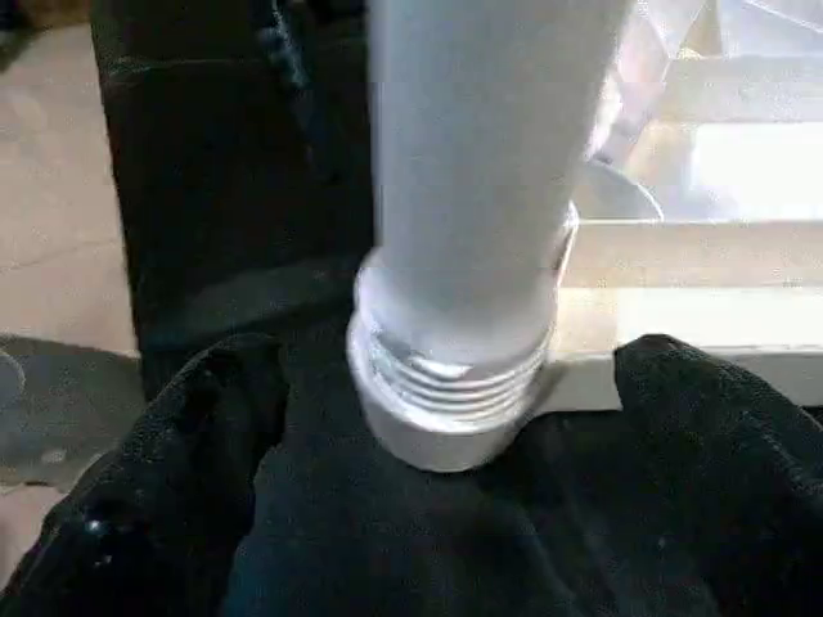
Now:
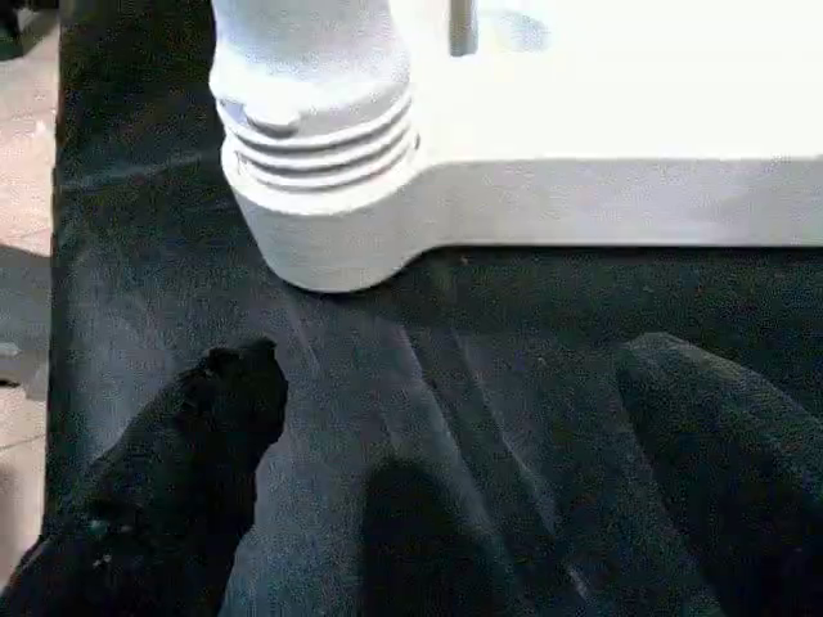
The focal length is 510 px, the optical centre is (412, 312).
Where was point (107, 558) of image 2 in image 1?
on the gripper
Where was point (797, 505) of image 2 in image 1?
on the gripper
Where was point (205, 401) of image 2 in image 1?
on the gripper
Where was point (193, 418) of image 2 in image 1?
on the gripper
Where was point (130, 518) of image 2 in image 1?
on the gripper
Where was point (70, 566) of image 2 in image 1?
on the gripper
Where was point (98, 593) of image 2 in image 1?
on the gripper
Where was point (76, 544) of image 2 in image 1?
on the gripper
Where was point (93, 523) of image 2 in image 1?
on the gripper
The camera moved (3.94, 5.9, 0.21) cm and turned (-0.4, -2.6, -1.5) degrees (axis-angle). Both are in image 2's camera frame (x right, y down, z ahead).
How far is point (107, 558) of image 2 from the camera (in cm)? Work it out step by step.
In image 1: it moves with the camera, so can't triangulate
Depth by eye ≈ 5.4 cm
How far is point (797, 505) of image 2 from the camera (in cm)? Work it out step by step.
In image 1: it moves with the camera, so can't triangulate
Depth by eye ≈ 6.1 cm
